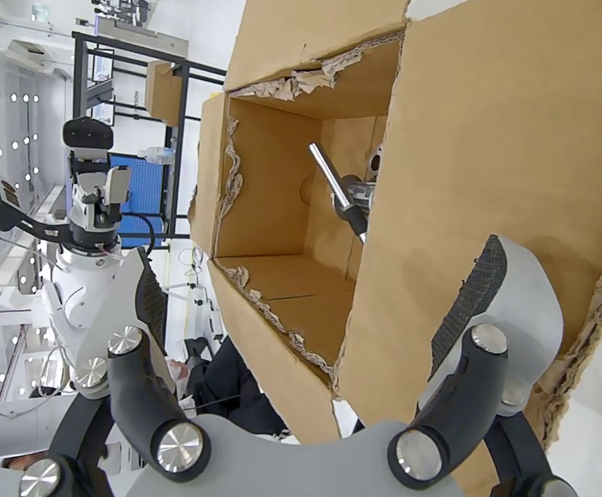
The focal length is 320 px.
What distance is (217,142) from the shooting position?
43.7cm

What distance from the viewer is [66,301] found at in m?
0.464

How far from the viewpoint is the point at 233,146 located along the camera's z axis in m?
0.438

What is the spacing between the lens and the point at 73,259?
0.437m

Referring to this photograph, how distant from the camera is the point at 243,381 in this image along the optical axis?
49.77 inches

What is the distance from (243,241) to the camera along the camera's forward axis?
0.495m

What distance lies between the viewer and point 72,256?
17.12 inches

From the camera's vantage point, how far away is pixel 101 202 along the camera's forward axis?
1.294 ft

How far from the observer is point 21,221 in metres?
0.358

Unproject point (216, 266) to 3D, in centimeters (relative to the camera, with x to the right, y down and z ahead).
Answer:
(-12.6, 2.7, 46.2)
